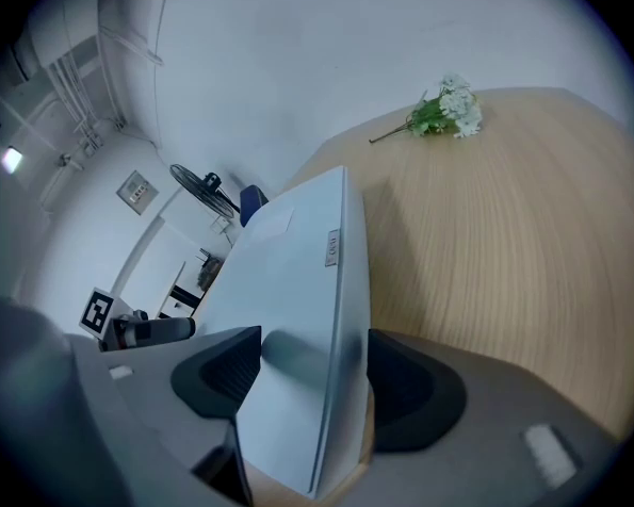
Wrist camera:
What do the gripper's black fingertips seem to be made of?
They seem to be made of black rubber or plastic.
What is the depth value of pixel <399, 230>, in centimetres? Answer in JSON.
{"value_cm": 17.1}
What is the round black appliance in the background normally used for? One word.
Cooling
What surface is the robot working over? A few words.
A light wood-grain tabletop
